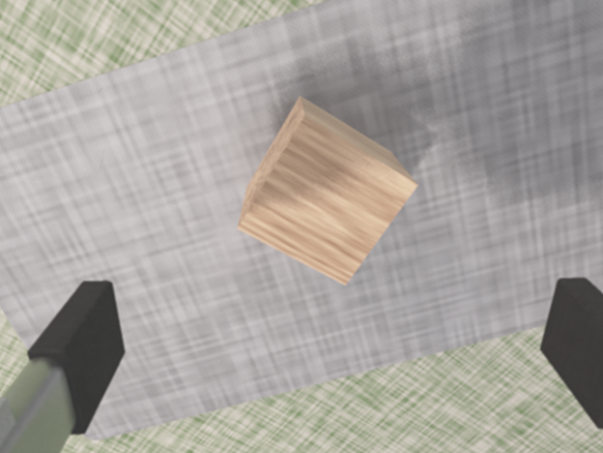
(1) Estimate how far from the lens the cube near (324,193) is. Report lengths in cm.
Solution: 18.7 cm.
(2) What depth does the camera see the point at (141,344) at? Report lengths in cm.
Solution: 27.5 cm.
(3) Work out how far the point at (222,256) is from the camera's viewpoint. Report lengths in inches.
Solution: 10.0 in.
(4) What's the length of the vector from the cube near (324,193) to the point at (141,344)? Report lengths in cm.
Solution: 15.7 cm.
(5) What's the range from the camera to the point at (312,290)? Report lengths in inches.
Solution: 10.4 in.
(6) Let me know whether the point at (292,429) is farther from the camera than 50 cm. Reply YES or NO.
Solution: NO.
